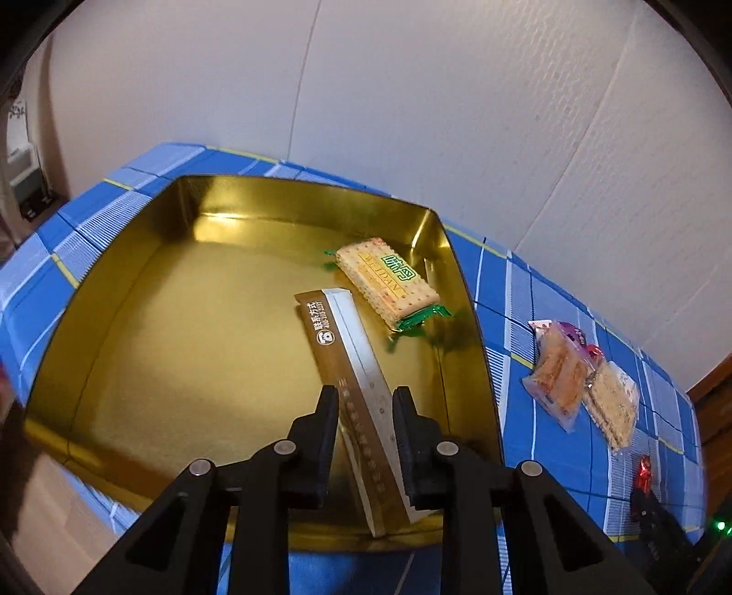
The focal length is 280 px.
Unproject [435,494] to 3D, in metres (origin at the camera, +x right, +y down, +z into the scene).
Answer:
(0.020, 0.048, 0.064)

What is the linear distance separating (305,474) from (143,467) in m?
0.14

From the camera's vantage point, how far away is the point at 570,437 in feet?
0.64

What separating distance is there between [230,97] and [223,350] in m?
0.44

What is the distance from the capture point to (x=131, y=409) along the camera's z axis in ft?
0.44

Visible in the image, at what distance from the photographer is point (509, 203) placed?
33.4cm

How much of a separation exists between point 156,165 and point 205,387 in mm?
433

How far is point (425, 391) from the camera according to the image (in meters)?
0.20

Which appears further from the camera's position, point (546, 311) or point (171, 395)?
point (546, 311)

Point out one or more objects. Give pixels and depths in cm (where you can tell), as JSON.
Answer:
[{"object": "shiny gold metal tin", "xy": [137, 321], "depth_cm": 17.1}, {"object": "glossy brown-and-silver packet", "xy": [348, 366], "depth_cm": 17.3}, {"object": "clear film-wrapped cracker pack", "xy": [389, 279]}]

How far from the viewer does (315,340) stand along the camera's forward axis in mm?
185

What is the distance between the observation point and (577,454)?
0.18 metres

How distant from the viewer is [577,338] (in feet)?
0.78

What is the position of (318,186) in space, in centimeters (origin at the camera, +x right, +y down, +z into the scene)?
(-4.4, -12.9, 25.0)

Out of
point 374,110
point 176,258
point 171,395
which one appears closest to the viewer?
point 171,395

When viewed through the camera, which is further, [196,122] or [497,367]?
[196,122]

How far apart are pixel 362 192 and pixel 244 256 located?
12.8 centimetres

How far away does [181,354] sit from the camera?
169 mm
